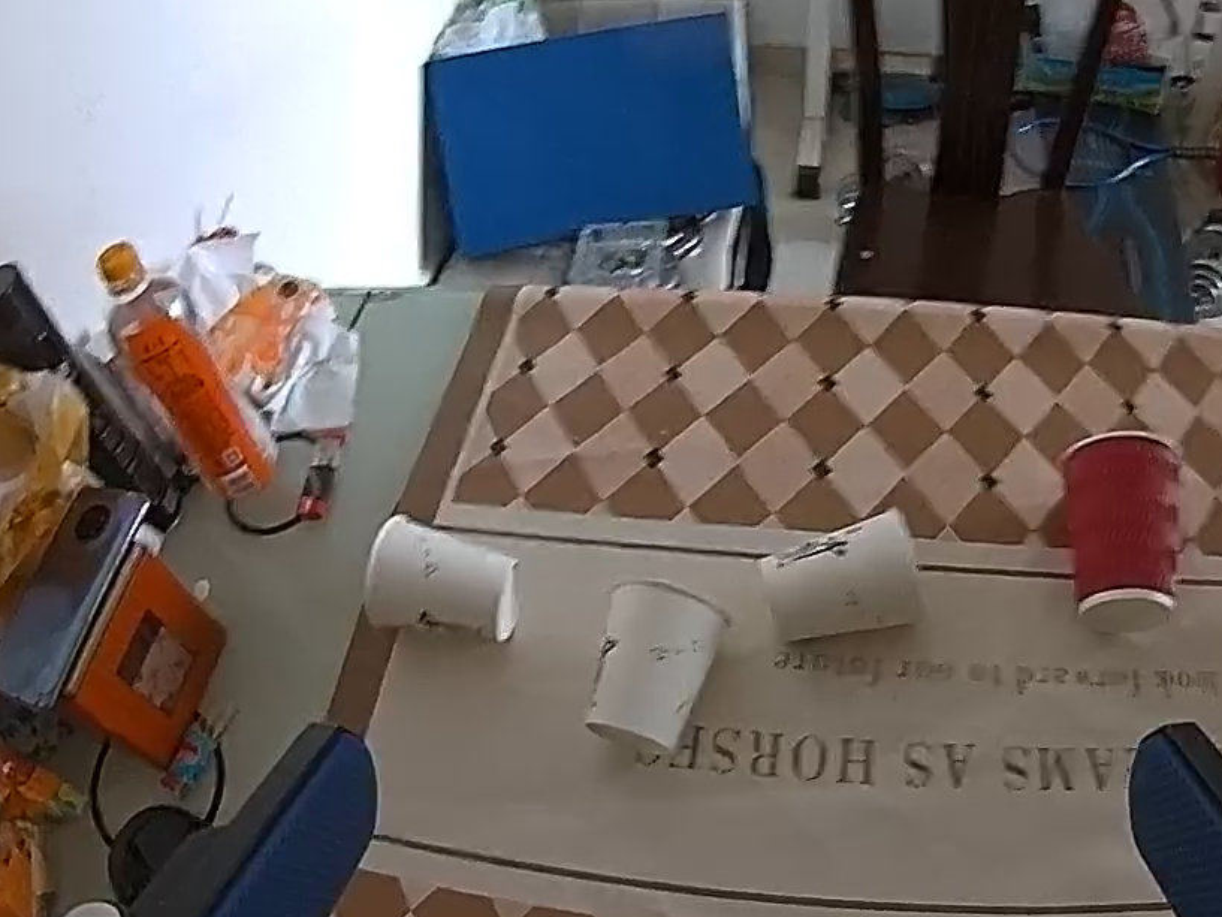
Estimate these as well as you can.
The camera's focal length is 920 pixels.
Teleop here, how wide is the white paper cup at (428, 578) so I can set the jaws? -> That'd be about 2.4 inches.
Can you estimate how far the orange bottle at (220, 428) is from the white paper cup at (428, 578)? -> My estimate is 8.8 inches.
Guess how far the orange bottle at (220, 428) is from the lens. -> The depth is 24.0 inches.
